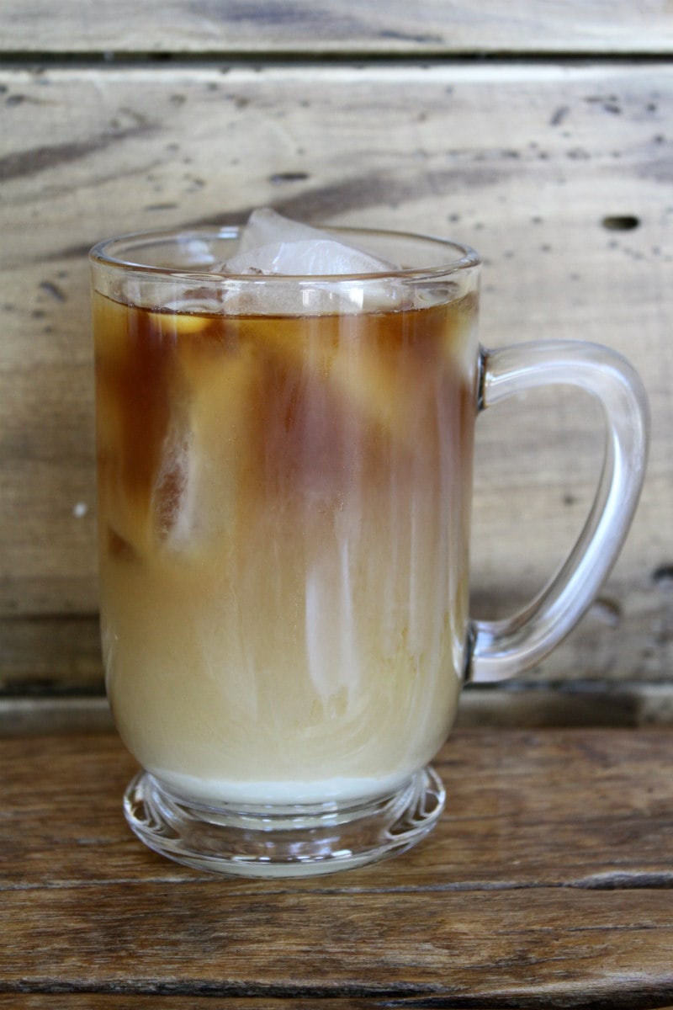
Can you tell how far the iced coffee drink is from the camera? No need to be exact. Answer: around 365 mm
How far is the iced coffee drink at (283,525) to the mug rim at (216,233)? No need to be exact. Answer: around 87 mm
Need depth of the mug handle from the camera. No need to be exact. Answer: around 404 mm
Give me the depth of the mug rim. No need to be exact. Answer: around 418 mm
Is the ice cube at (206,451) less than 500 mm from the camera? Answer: yes
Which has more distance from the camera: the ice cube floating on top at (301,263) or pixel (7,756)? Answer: pixel (7,756)
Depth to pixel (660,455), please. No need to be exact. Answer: around 465 mm
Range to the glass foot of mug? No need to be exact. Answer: around 391 mm
